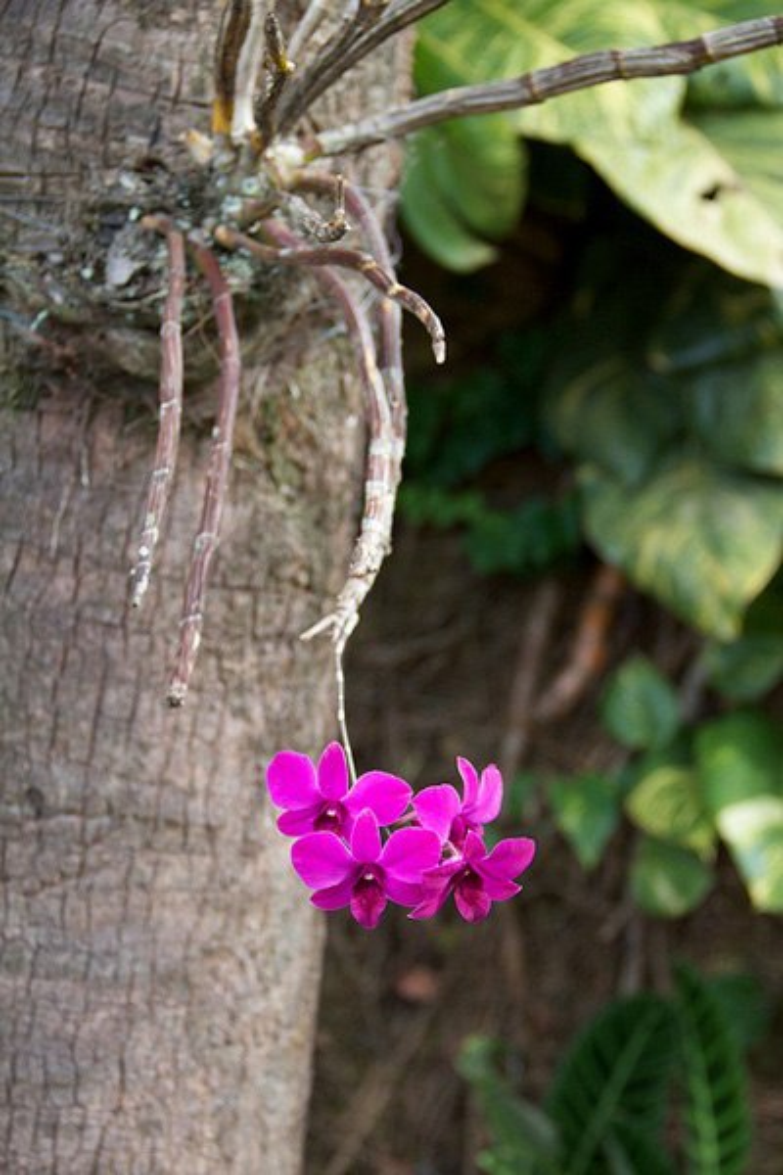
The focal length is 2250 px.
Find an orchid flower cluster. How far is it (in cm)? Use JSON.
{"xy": [394, 839], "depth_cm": 92.3}
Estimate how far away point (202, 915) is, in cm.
127.2
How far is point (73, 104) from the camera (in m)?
1.18
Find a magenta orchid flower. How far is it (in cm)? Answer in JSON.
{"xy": [365, 868], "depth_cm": 93.6}
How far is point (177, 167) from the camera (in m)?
1.18
